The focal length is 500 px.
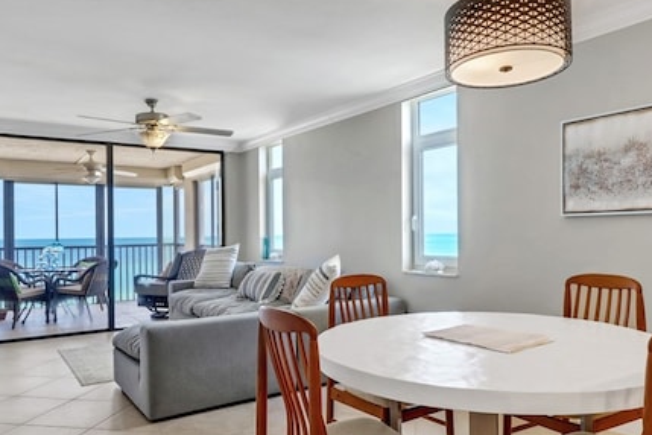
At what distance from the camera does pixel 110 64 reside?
3683mm

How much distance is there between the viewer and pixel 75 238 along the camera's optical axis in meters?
7.32

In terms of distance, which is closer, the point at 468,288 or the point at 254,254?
the point at 468,288

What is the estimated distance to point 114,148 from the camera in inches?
255

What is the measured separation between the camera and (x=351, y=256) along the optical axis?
15.9ft

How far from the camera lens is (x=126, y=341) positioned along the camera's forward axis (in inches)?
134

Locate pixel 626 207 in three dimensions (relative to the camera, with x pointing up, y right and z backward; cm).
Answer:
(5, 167, -277)

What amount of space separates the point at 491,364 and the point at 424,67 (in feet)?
9.26

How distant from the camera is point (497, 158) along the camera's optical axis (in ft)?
11.4

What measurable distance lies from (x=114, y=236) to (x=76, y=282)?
0.92 m

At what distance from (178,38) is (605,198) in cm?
273

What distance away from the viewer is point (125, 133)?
612 cm

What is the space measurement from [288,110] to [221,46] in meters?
1.73

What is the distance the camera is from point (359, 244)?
4.75m

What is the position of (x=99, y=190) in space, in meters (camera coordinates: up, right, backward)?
(0.35, -3.09, -6.87)

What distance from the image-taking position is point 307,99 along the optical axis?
4.66m

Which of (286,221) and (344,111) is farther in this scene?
(286,221)

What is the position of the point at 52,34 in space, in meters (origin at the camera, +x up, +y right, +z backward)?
(1.10, -1.66, -3.13)

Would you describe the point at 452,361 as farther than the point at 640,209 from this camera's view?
No

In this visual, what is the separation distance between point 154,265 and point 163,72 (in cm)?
541

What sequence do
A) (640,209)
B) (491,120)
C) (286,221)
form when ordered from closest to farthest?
(640,209)
(491,120)
(286,221)

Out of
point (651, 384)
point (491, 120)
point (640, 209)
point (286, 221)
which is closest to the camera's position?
point (651, 384)

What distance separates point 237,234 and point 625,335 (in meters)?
5.66
